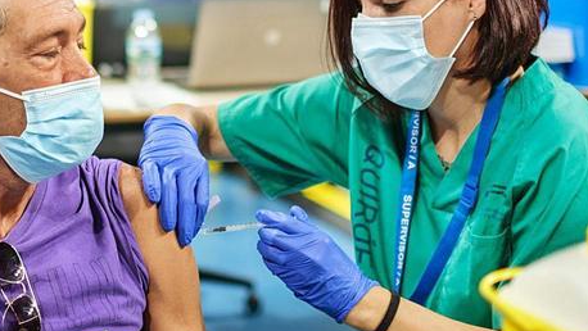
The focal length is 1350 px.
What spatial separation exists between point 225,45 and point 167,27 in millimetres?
378

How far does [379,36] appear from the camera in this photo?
1.87 meters

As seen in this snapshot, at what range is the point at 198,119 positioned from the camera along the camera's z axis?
7.39 ft

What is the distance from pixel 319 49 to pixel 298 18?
11 centimetres

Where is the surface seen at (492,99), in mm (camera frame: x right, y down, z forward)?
(266, -89, 1834)

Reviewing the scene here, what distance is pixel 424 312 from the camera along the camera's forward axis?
5.58 ft

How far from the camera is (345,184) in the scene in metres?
2.18

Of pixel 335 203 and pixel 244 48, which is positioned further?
pixel 244 48

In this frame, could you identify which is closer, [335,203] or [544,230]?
[544,230]

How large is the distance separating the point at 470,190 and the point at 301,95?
18.2 inches

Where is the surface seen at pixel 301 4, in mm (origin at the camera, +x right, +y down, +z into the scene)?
(20, -453, 3803)

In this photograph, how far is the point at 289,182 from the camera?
88.8 inches

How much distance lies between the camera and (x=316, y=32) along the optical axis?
12.6 feet

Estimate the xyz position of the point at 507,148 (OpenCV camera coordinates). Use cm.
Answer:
(28, -2, 178)

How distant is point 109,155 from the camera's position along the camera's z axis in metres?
3.68

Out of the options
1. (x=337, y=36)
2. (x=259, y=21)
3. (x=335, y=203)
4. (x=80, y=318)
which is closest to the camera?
(x=80, y=318)

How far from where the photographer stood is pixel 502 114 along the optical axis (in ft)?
5.96

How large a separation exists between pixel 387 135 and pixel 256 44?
186 cm

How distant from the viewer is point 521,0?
6.01ft

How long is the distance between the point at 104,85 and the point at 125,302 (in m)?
2.17

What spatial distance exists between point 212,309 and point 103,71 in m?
0.93

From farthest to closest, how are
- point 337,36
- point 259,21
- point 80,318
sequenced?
1. point 259,21
2. point 337,36
3. point 80,318

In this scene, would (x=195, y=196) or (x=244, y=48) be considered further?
(x=244, y=48)
